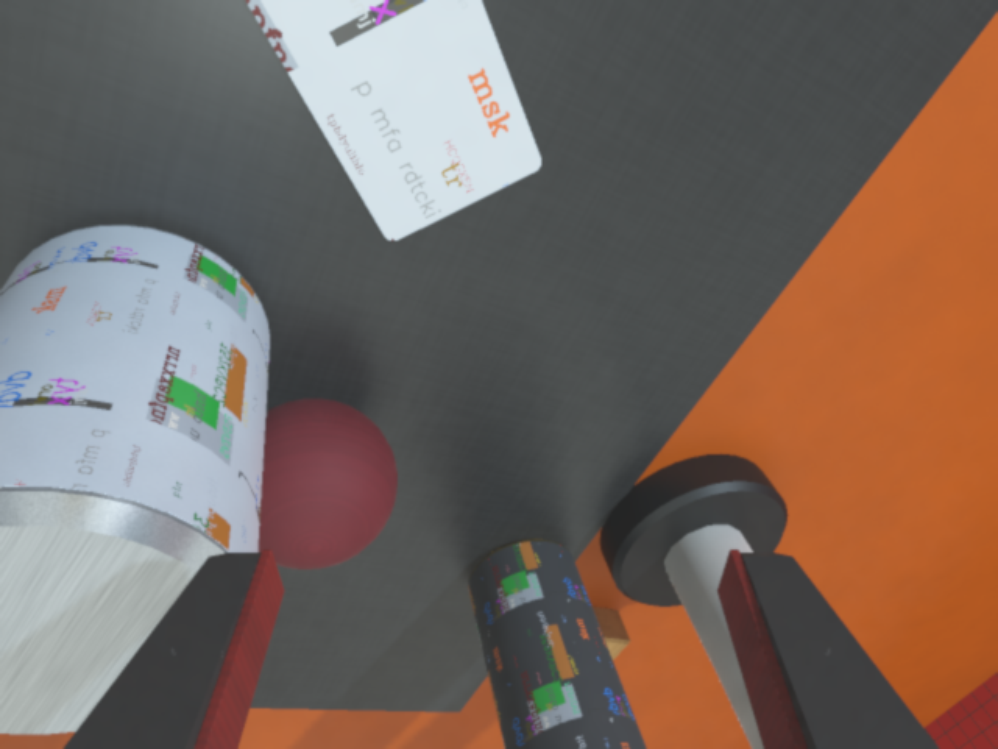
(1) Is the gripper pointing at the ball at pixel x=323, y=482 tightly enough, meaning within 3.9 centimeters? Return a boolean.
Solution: false
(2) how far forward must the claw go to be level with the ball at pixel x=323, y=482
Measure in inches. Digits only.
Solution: 3.2
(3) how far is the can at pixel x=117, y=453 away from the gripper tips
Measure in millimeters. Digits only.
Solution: 76
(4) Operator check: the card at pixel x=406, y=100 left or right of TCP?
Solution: left
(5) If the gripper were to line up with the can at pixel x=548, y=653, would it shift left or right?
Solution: right
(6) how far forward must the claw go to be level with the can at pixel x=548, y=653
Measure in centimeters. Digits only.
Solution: 8.7
